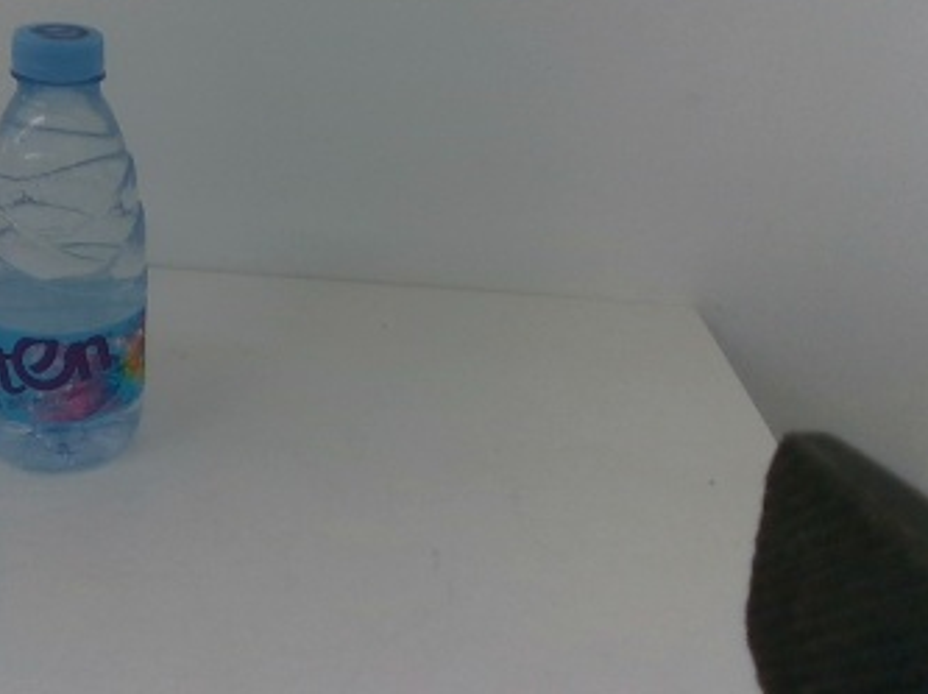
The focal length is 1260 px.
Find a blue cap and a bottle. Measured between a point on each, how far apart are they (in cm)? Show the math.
Blue cap: pixel (57, 51), depth ≈ 43.3 cm
Bottle: pixel (57, 246), depth ≈ 44.4 cm
Offset across the image ≈ 6.7 cm
Depth offset = 44.4 − 43.3 = 1.1 cm
Straight-line distance = √(offset across the image² + depth offset²) = √(6.7² + 1.1²) = 6.8 cm
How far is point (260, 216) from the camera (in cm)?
65.5
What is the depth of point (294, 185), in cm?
64.8
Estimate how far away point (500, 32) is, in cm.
61.6
